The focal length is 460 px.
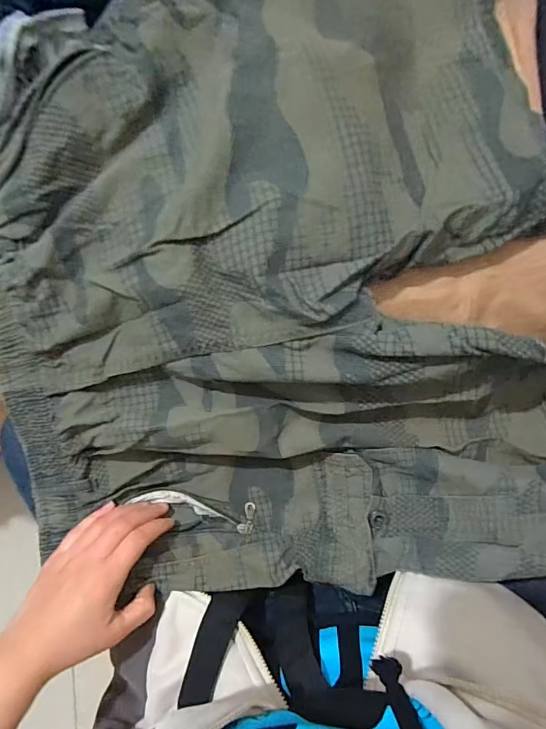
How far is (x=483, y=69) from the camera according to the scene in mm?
413

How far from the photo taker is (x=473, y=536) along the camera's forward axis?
37.7 cm

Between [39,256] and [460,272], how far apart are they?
0.326m

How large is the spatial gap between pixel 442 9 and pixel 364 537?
42.9 cm

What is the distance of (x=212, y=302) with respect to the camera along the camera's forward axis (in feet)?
1.181

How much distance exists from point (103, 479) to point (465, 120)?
16.44 inches

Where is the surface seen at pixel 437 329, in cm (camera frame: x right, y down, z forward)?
(11.6, -1.7, 34.2)

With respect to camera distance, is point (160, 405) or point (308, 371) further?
point (160, 405)

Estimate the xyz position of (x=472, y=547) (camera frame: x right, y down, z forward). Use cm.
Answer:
(16.1, 15.5, 35.5)

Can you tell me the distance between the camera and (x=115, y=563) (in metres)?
0.354

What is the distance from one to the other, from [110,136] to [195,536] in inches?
13.83

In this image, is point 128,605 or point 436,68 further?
point 436,68

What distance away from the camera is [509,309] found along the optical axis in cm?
39.7

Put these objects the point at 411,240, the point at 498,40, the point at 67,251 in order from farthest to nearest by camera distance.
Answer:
the point at 498,40 → the point at 67,251 → the point at 411,240

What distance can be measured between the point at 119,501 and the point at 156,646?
139mm

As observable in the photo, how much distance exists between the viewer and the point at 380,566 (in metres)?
0.379

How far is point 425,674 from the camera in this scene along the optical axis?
0.294 metres

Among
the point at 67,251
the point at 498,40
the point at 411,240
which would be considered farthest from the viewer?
the point at 498,40

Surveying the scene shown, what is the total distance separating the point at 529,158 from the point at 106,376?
358 millimetres

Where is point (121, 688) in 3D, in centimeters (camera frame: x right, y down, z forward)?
(-15.4, 33.1, 40.1)

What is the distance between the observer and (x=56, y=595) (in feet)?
1.080

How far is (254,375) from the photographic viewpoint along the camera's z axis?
0.364 metres
